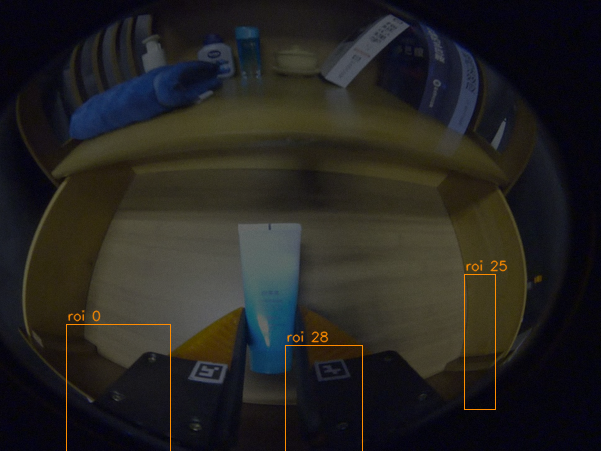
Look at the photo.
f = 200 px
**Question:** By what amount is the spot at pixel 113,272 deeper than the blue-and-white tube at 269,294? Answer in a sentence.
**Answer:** How much farther the spot at pixel 113,272 is than the blue-and-white tube at 269,294 from the camera: 0.046 m.

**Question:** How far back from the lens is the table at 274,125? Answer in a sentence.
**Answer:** In camera coordinates, the table at 274,125 has a depth of 0.123 m.

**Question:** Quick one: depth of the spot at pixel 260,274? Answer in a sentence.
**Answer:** The spot at pixel 260,274 appears at a camera distance of 0.113 m.

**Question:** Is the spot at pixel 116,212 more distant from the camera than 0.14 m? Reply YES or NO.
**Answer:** YES

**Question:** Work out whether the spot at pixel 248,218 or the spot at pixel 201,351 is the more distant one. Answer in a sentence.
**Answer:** Measured from the camera, the farther of the spot at pixel 248,218 and the spot at pixel 201,351 is the spot at pixel 248,218.

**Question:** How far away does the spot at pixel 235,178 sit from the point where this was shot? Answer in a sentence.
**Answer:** From where the picture was taken, the spot at pixel 235,178 is about 0.252 m away.

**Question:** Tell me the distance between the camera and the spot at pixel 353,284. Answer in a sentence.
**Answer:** The spot at pixel 353,284 has a depth from the camera of 0.186 m.

